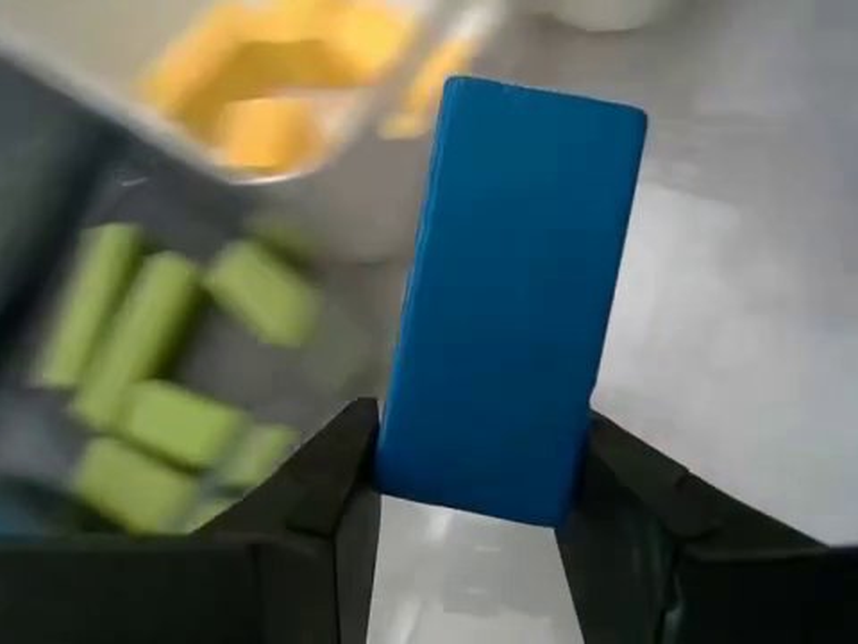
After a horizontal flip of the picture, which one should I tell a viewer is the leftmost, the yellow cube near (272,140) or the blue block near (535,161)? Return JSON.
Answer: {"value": "the blue block"}
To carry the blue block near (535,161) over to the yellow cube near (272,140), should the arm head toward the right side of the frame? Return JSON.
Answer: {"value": "no"}
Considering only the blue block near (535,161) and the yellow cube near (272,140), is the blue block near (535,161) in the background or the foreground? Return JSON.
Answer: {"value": "the foreground"}
